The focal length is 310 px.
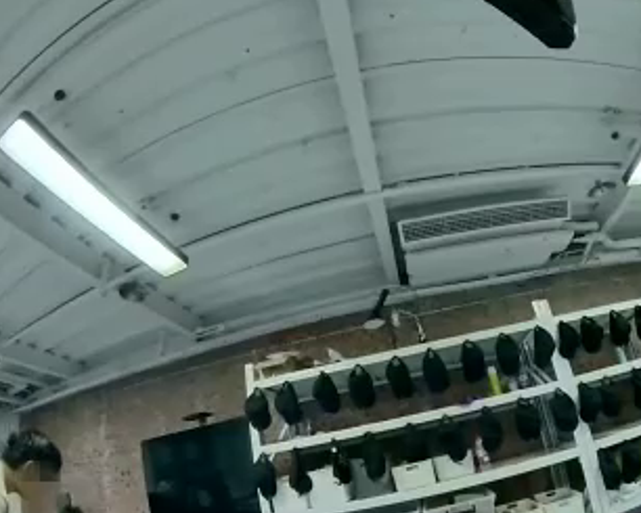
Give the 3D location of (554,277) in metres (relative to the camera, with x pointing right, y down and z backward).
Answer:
(1.941, 0.062, -2.246)

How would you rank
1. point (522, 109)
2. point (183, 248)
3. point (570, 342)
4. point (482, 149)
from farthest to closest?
point (183, 248) → point (482, 149) → point (522, 109) → point (570, 342)

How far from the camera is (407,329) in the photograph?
2.24 meters

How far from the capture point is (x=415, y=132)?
5.719 feet

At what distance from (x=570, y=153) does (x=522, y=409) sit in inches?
66.10

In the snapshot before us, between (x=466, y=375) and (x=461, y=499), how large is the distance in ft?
2.60

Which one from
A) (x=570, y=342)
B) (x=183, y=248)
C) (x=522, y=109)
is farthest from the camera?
(x=183, y=248)

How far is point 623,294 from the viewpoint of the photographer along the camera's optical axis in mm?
1938

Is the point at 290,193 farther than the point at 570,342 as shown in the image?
Yes

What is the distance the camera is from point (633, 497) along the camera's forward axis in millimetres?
805

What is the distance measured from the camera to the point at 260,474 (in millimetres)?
1557

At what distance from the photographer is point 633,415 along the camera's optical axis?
4.206 ft

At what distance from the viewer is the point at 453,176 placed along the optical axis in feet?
6.03

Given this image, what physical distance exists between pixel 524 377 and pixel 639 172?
1.48 metres

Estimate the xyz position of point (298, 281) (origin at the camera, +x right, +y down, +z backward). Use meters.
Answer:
(-0.195, 0.216, -2.902)

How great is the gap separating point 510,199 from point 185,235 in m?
2.27

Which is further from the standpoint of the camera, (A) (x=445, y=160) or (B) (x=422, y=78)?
(A) (x=445, y=160)

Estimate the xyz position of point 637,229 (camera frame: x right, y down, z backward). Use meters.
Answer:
(2.819, -0.507, -2.093)

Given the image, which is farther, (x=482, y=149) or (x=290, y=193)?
(x=290, y=193)

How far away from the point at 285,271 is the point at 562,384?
7.328ft

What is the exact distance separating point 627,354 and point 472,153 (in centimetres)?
184.5

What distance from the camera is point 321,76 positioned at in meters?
1.54

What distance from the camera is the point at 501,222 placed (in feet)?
6.25
